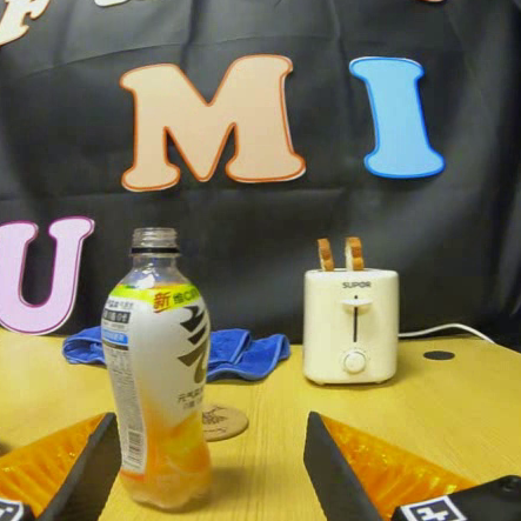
The range from the camera to the bottle is 16.8cm.
As the crow flies, the bottle near 157,326 to the blue towel near 241,355 is 39.1cm.
The blue towel sits 53.3cm from the camera.
From the image, the width of the bottle is estimated at 4.9cm.
